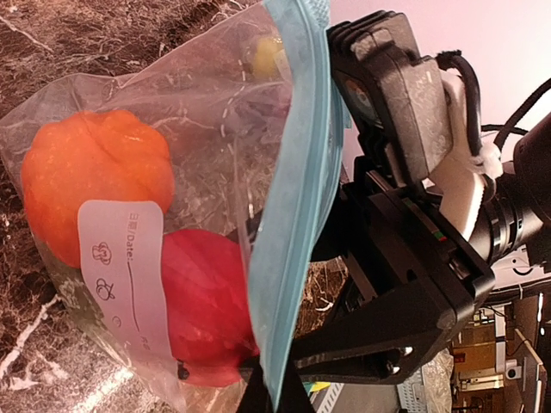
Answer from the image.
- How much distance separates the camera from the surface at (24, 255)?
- It's roughly 5.8 in from the lens.
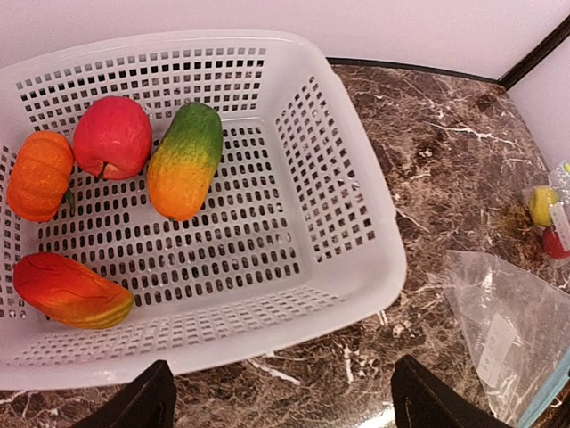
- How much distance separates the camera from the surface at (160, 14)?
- It's roughly 11.3 in from the lens.
